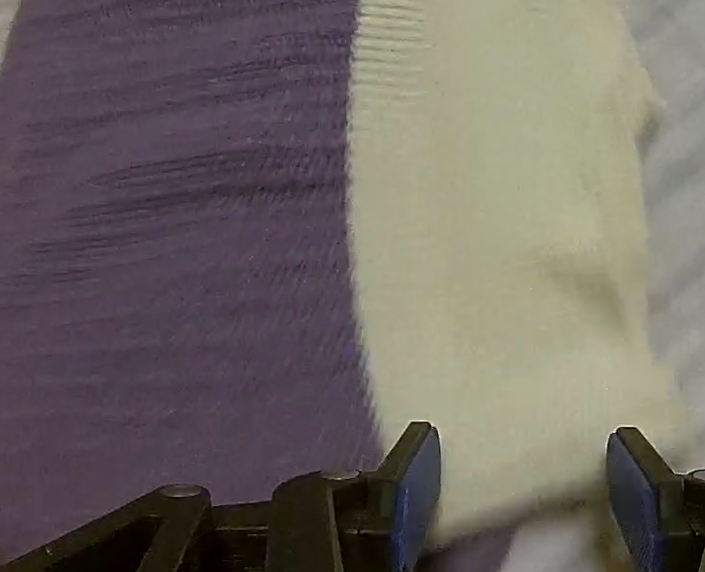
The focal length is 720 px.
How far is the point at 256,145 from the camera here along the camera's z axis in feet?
0.79

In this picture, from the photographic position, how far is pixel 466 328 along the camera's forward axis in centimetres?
21.0

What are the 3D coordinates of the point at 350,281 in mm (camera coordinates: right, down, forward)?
(-1, -1, 218)

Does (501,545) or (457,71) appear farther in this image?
(457,71)

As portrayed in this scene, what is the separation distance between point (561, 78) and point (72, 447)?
0.678 ft

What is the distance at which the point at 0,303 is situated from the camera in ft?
0.79

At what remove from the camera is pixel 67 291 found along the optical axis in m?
0.23

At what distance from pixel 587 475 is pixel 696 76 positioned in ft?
0.51

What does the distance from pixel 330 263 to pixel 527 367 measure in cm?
6.7

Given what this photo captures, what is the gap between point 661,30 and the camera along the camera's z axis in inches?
9.79

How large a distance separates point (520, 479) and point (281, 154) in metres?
0.13

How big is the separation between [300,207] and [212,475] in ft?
0.28

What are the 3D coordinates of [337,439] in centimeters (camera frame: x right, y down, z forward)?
(-0.5, 4.2, 19.6)

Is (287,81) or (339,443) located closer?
(339,443)

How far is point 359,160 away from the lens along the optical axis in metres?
0.23

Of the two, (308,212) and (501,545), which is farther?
(308,212)

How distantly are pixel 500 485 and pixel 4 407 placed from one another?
6.44 inches

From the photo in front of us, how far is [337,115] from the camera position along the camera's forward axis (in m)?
0.24

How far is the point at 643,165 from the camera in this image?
0.23 metres

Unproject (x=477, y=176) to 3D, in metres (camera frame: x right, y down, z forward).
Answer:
(0.040, -0.035, 0.230)

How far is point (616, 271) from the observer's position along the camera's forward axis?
0.21 metres
